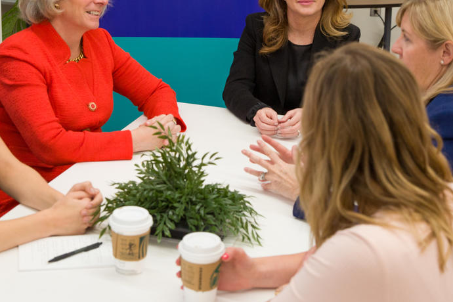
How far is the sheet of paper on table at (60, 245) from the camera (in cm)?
162.1
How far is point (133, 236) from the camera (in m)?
1.49
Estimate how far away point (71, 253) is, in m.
1.62
